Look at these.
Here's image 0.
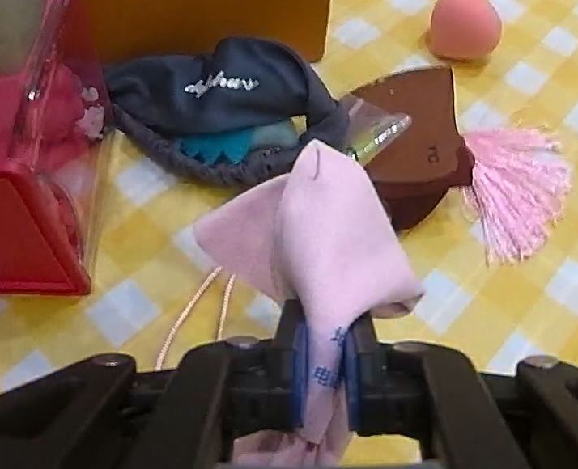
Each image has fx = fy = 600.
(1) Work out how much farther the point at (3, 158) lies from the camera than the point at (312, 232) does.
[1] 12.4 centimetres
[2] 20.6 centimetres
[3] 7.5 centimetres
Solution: 3
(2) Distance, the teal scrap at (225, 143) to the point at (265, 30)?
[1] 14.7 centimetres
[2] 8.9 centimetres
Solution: 2
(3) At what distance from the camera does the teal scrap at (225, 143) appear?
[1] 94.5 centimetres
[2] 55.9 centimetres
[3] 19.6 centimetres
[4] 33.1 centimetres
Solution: 4
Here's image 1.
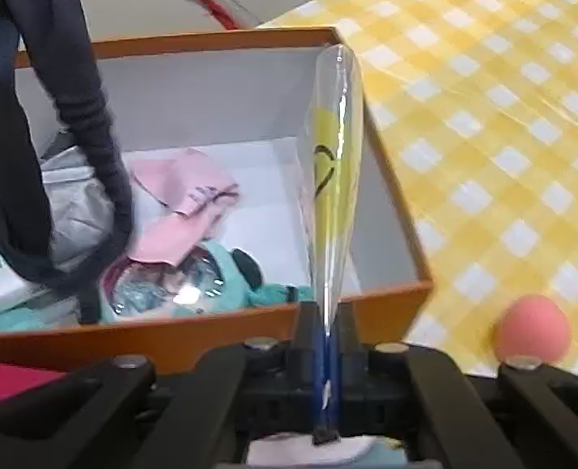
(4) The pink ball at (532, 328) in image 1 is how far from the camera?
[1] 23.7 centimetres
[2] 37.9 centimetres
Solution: 2
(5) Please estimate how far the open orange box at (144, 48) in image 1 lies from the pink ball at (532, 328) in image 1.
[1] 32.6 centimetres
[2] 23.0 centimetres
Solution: 1
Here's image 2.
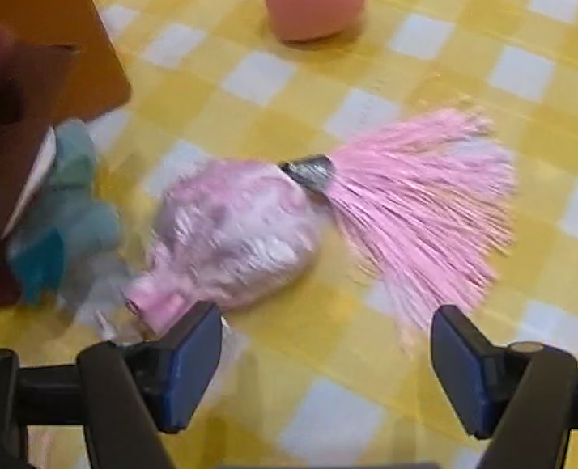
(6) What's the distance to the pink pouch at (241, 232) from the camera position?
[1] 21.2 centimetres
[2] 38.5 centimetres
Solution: 1
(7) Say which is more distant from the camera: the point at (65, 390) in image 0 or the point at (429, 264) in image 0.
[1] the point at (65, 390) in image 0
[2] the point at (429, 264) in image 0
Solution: 2
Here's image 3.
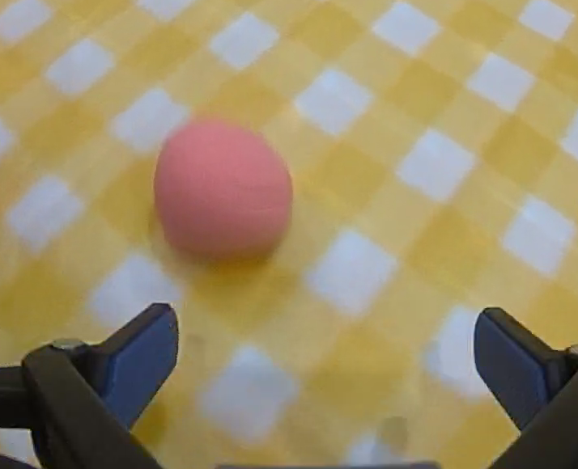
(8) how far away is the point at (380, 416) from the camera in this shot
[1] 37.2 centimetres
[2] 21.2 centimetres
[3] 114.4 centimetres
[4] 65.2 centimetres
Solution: 2
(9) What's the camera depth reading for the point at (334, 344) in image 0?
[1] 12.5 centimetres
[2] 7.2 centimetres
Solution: 1
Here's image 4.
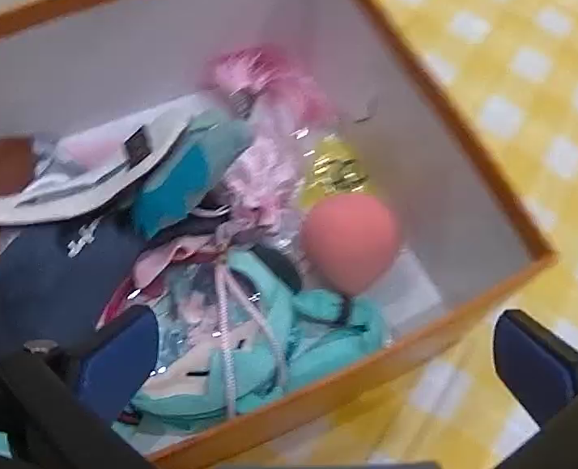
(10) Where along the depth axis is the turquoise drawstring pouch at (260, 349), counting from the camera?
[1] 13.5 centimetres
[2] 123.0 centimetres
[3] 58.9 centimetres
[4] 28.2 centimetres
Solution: 4
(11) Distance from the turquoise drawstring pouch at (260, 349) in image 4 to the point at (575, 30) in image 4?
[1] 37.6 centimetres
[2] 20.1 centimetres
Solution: 1
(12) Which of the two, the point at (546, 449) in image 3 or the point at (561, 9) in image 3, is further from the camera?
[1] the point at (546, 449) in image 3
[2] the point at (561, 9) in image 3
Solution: 2
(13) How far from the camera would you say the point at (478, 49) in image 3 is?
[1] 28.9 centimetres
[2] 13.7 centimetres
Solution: 1
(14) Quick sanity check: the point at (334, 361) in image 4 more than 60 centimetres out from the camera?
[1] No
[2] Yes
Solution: 1
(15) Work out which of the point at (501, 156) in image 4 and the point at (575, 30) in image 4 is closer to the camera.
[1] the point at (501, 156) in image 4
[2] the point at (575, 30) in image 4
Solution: 1
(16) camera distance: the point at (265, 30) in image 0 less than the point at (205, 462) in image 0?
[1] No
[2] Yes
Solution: 1
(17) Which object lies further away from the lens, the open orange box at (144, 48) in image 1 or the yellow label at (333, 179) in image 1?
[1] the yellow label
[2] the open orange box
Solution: 2
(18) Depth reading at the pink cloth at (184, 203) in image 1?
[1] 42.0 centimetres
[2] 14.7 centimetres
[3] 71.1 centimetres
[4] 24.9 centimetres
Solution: 1
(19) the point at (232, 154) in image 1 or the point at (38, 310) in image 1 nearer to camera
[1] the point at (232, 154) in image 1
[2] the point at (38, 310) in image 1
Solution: 2
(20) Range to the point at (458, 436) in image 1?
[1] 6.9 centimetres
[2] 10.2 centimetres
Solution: 1
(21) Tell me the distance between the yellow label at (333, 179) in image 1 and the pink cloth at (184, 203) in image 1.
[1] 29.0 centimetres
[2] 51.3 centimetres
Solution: 1
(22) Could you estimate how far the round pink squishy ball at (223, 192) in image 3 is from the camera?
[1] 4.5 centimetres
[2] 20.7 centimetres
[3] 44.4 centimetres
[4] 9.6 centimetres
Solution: 2
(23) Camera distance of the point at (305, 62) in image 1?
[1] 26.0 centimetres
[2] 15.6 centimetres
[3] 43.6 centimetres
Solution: 3
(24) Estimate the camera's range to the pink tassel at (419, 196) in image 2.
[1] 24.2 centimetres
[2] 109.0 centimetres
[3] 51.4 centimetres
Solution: 1
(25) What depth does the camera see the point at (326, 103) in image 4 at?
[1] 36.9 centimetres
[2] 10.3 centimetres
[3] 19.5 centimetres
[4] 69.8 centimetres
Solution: 1
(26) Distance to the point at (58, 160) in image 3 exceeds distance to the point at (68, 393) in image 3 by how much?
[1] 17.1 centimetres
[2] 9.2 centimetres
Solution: 1
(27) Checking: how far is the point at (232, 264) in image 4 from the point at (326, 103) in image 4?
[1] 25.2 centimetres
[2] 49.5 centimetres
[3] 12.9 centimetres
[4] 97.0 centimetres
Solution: 3
